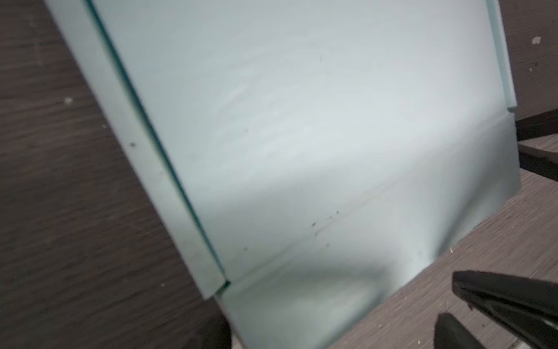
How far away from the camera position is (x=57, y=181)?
4.19 inches

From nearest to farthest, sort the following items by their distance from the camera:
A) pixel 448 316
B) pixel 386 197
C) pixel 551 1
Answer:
pixel 448 316 < pixel 386 197 < pixel 551 1

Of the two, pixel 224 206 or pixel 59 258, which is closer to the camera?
pixel 224 206

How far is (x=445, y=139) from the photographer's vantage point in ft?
0.34

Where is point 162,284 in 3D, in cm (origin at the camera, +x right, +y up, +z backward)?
(-4.4, -4.0, -11.6)

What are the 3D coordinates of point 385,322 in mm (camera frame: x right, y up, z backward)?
(62, -80, -149)

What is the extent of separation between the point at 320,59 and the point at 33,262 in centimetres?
11.2

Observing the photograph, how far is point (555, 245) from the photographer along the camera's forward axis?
19.7 cm

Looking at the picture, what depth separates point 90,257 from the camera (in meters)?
0.11

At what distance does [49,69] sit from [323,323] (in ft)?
0.39

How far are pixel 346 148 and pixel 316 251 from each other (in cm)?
3.3

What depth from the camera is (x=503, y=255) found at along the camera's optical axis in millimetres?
178

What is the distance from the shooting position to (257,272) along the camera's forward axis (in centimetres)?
8.3

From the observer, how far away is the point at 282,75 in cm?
8.2

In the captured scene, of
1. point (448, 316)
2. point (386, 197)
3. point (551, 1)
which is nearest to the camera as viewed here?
point (448, 316)

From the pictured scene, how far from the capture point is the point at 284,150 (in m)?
0.08

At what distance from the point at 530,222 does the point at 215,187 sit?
0.24 m

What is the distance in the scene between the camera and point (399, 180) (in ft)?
0.32

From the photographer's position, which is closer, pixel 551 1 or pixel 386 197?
pixel 386 197

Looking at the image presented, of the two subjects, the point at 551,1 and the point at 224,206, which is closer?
the point at 224,206

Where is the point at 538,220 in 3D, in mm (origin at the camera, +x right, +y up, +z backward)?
(211, -35, -188)

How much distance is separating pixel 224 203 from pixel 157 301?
2.44 inches

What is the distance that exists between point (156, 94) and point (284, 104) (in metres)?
0.03
